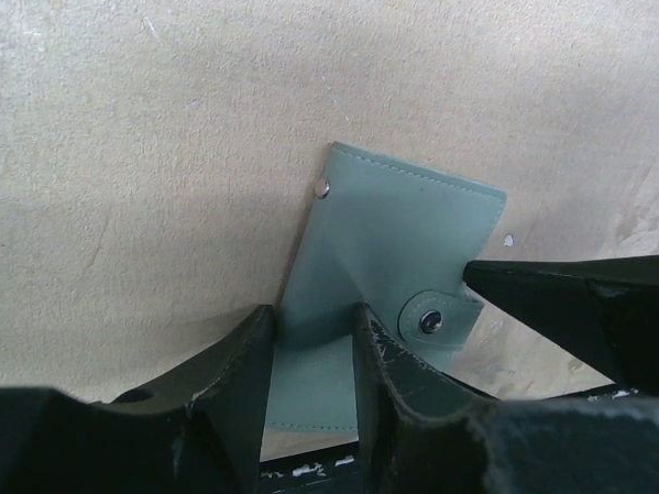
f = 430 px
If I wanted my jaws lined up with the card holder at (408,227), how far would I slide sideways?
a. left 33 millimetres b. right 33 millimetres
b.
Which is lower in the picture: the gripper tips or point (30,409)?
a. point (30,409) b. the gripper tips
a.
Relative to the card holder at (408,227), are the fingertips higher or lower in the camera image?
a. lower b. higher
a.
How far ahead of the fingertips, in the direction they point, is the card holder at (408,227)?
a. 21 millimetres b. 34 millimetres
a.
